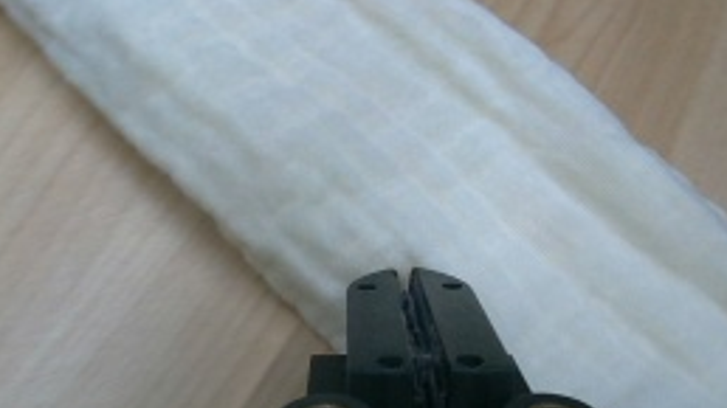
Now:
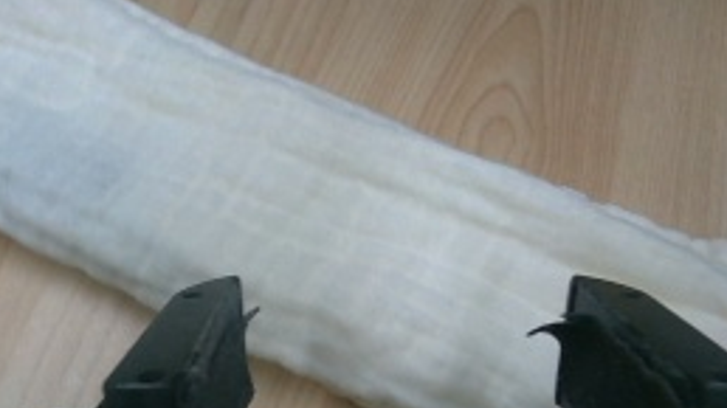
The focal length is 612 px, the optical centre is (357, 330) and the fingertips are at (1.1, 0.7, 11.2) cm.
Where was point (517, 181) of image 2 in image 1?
[533, 58]
